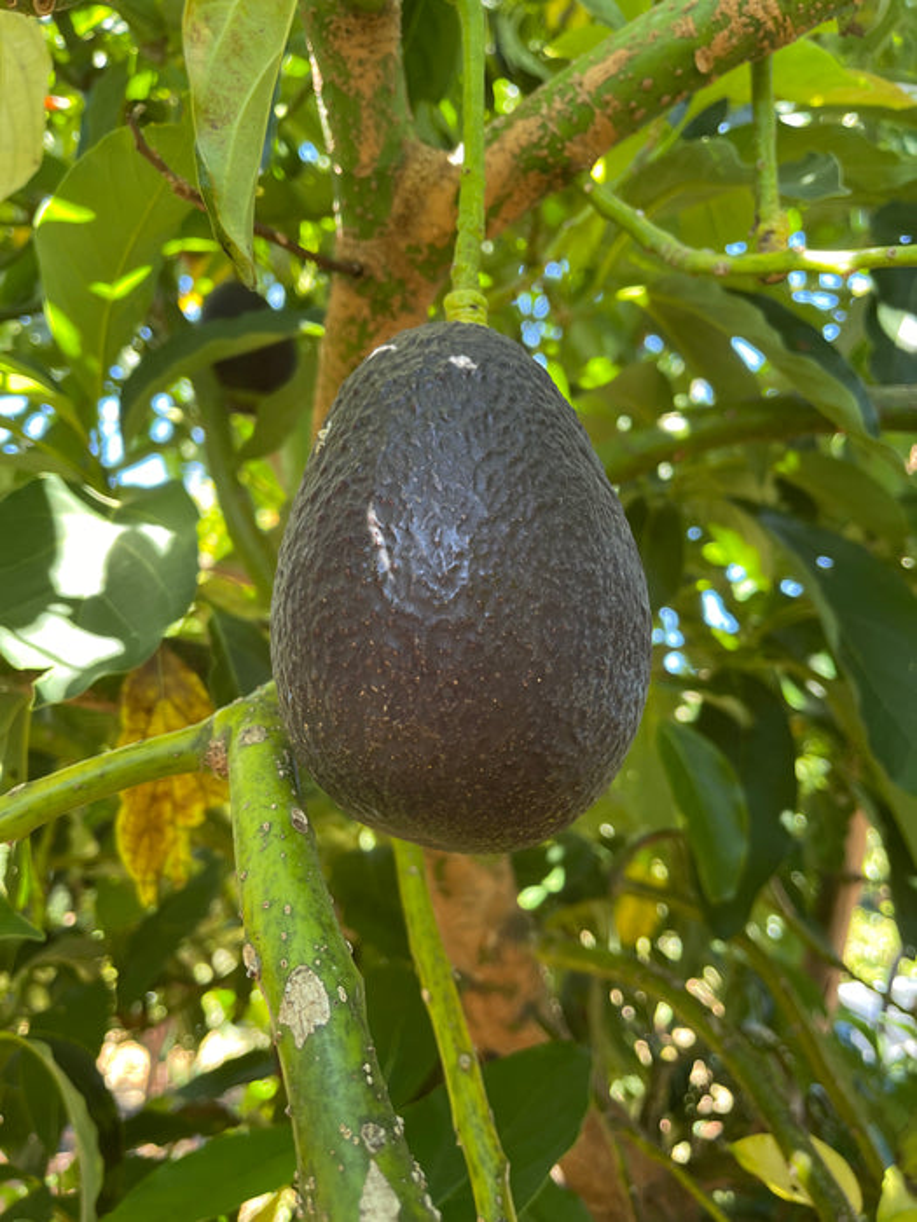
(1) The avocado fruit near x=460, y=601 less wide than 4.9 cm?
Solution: No.
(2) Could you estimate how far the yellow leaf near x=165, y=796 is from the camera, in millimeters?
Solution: About 568 mm.
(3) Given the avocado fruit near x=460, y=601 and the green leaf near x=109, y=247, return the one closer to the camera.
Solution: The avocado fruit.
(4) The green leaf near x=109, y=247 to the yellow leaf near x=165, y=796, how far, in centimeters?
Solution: About 18.3 cm.
